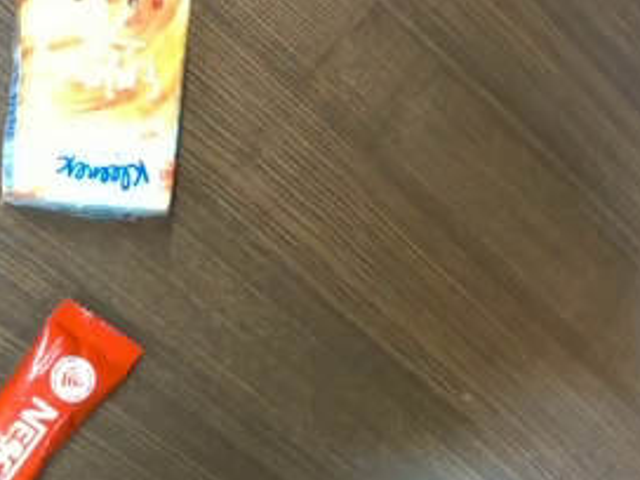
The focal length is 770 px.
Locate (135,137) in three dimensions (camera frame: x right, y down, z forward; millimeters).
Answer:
(-58, -32, 236)

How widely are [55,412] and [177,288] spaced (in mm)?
62

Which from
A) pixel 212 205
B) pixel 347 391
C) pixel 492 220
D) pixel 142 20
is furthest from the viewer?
pixel 492 220

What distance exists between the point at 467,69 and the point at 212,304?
141 mm

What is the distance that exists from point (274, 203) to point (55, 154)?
91mm

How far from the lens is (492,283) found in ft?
1.102

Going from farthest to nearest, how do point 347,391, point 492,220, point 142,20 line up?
point 492,220 → point 347,391 → point 142,20

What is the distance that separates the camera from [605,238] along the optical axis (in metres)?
0.362

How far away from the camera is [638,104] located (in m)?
0.369

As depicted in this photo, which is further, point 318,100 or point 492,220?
point 492,220

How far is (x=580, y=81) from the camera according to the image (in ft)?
1.160

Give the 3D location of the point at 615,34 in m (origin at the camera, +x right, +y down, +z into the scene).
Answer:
(0.122, -0.087, 0.362)

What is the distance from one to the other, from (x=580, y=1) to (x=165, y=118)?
0.656 feet

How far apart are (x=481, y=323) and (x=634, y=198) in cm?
9.3

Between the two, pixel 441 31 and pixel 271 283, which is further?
pixel 441 31

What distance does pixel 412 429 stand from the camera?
319mm

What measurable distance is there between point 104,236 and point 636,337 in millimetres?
243

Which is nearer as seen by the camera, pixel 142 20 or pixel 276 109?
pixel 142 20

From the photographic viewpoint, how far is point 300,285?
29.5cm

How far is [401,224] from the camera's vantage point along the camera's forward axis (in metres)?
0.315

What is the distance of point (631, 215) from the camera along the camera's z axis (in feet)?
1.209

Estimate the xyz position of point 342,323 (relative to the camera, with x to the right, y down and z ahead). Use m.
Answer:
(0.008, 0.032, 0.304)

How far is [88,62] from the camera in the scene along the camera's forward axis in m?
0.230
